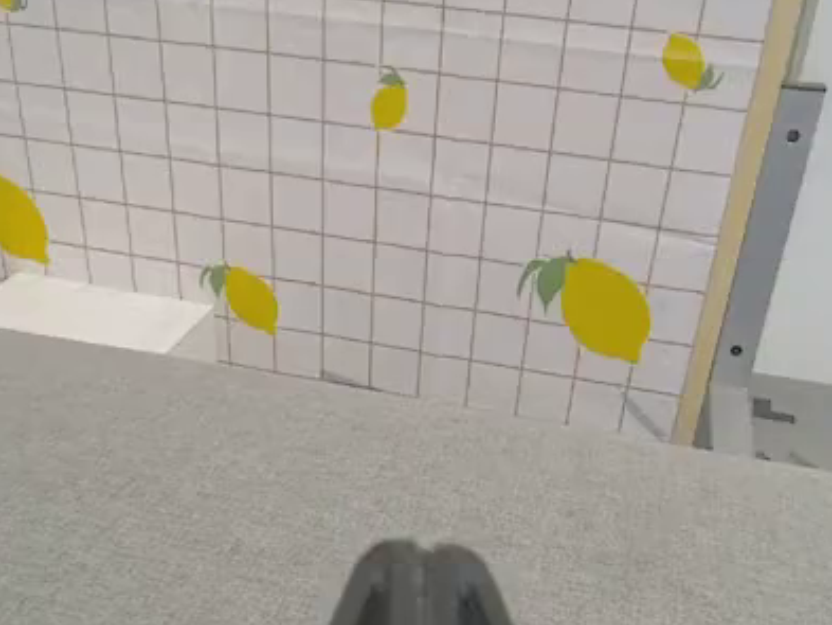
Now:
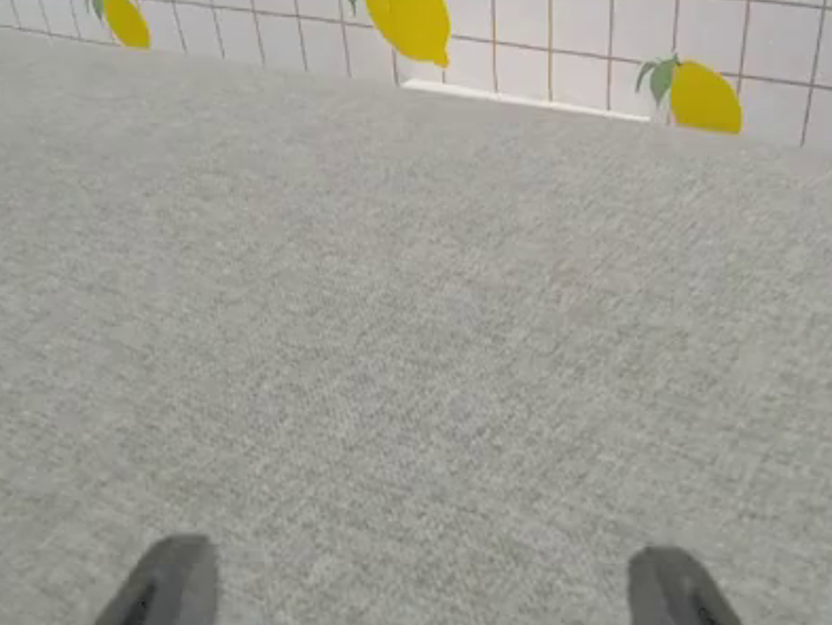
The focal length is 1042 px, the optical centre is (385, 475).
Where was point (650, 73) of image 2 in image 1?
[209, 274]
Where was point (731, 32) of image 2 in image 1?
[262, 248]
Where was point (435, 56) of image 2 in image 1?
[37, 256]
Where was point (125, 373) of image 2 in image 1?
out of view
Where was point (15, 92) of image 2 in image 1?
out of view
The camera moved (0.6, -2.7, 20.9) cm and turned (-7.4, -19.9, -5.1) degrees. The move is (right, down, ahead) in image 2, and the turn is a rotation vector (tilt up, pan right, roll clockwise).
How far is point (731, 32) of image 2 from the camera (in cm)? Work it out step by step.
In image 1: (262, 248)
Lens distortion: small
With the camera's turn undone = (262, 248) rotated by (7.4, 19.9, 5.1) degrees = (660, 100)
Parallax in x = 660 - 731 = -71 px
Pixels from centre = 660 - 385 = 275 px
Depth = (focal length * move right - pixels from centre * move ahead) / parallax = (1042 * 0.6 - 275 * 20.9) / (-71) = (625.2 - 5747.5) / (-71) = -5122.3 / (-71) = 72.1 cm
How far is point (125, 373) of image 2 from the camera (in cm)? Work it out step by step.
In image 1: out of view, so can't triangulate
Depth: about 17.8 cm
